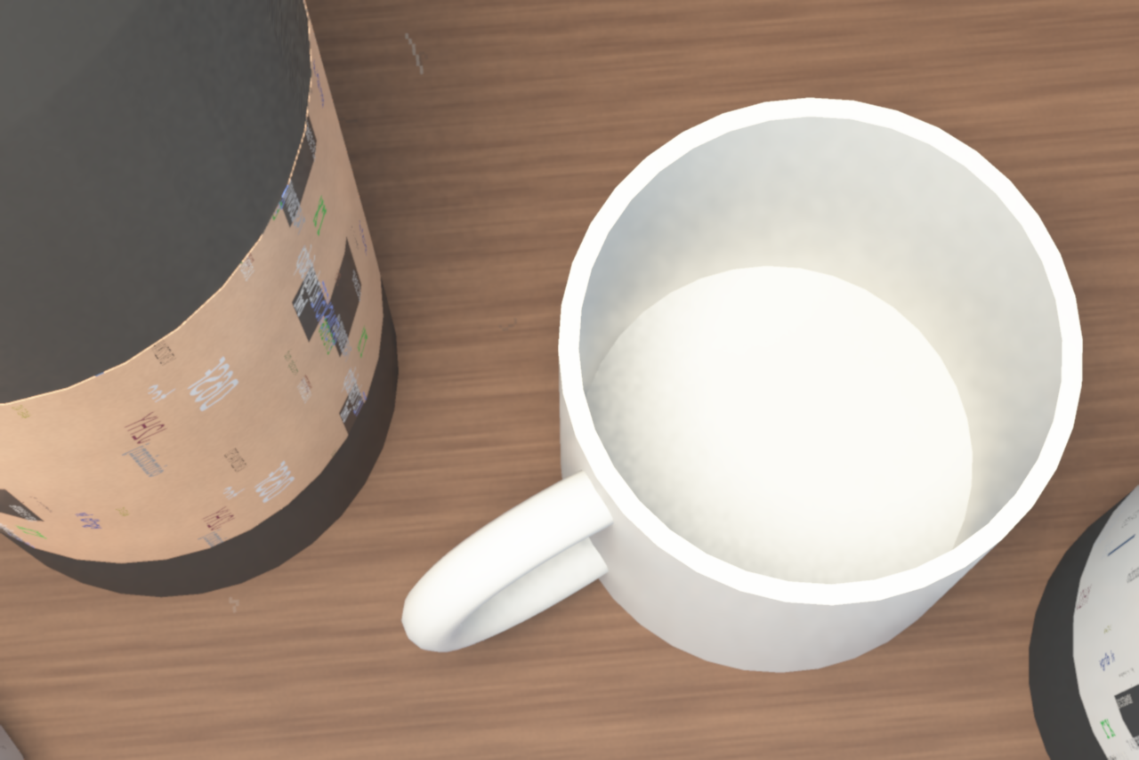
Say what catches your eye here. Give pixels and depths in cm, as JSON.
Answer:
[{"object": "mug", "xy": [787, 393], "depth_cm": 43.9}]

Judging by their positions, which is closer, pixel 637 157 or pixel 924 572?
pixel 924 572

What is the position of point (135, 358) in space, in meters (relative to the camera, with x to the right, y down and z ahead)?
(-0.054, -0.003, 0.285)

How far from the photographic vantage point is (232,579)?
428 millimetres

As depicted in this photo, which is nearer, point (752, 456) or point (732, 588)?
point (732, 588)

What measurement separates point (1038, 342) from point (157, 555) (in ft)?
0.498

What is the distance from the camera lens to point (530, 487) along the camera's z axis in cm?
43.9

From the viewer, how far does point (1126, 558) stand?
0.360 m

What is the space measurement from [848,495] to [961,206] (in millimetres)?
77

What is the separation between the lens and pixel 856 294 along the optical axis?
44.4cm

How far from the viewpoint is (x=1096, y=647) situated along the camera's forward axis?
1.228 feet

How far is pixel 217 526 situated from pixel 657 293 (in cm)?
10.1

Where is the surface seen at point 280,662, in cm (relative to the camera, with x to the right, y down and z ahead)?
(-5.4, 5.3, 43.1)

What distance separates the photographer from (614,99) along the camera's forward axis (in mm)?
458

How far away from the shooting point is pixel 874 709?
1.406 feet

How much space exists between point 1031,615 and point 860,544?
35 millimetres

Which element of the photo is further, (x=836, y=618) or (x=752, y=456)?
(x=752, y=456)

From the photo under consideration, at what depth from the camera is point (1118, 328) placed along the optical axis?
0.446 meters
